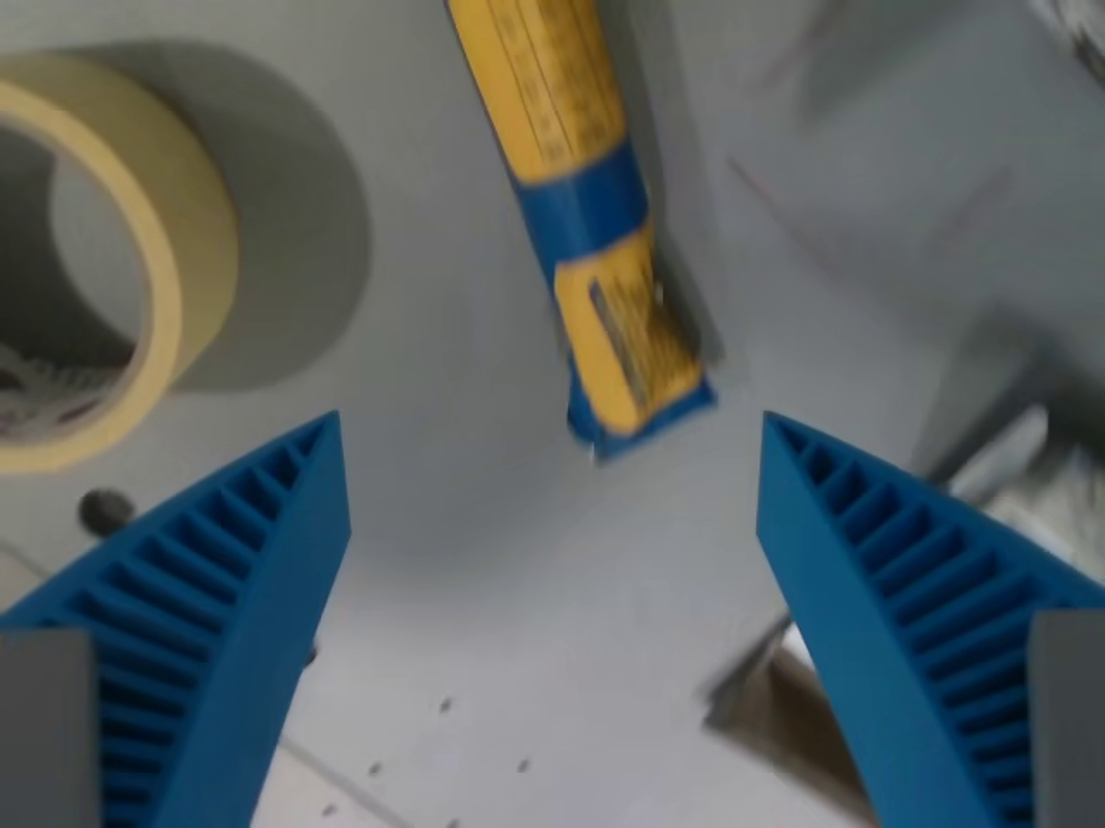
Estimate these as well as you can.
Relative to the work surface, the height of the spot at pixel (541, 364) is 0 mm.
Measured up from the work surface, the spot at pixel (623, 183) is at 28 mm.
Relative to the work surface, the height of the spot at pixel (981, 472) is 18 mm.
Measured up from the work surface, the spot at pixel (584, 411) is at 25 mm.
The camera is 285 mm above the work surface.
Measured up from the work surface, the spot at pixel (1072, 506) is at 30 mm.
